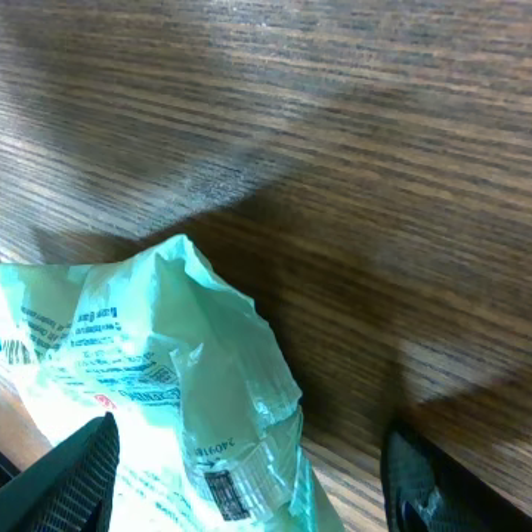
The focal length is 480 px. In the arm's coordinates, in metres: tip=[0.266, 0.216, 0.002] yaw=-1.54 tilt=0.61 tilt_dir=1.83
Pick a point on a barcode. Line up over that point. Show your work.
Barcode: pixel (220, 485)
Where the gripper would land: (249, 440)
Gap right in the picture ≈ 0.001 m
Gap up in the picture ≈ 0.000 m
Picture right, in the arm's axes = (cos(yaw), sin(yaw)) = (cos(-1.54), sin(-1.54)) = (0.031, -1.000)
Picture up, in the arm's axes = (-sin(yaw), cos(yaw)) = (1.000, 0.031)
Move = gap right × picture right + gap up × picture up = 0.001 × (0.031, -1.000) + 0.000 × (1.000, 0.031) = (0.000, -0.001) m
Goal = tip + move = (0.266, 0.216) + (0.000, -0.001) = (0.266, 0.215) m
Distance to move = √(0.000² + (-0.001)²) = 0.001 m
Lined up before moving (within 0.02 m)? 0.001 < 0.02, so yes
